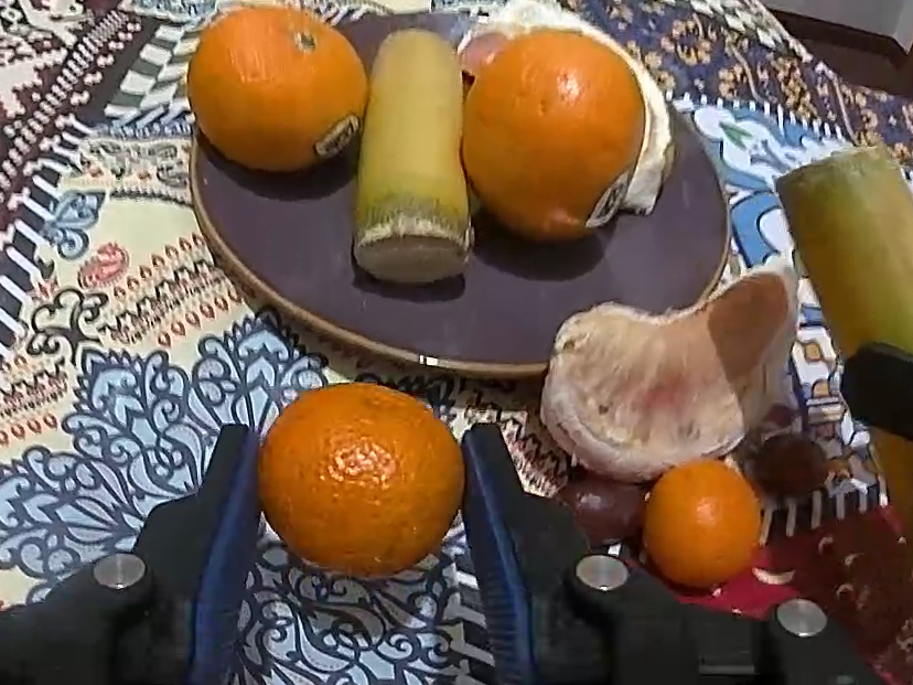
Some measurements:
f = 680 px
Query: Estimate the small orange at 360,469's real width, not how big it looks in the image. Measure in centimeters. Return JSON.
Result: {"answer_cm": 3.3}
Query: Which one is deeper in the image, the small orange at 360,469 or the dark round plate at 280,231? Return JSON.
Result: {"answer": "dark round plate"}
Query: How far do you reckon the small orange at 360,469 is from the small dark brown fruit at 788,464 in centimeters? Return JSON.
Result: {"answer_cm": 14.9}
